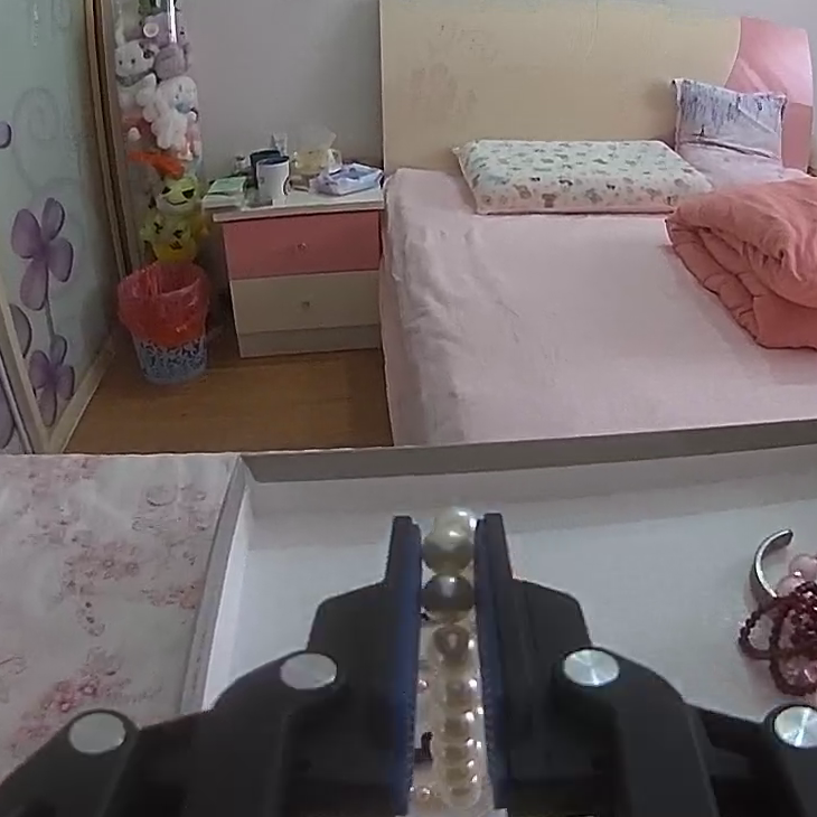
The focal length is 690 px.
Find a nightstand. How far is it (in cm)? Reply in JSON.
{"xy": [303, 263], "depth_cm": 186.0}
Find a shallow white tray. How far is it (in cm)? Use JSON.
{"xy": [651, 526], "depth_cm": 30.4}
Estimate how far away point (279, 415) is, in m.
1.72
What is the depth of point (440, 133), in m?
2.00
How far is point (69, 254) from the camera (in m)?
1.68
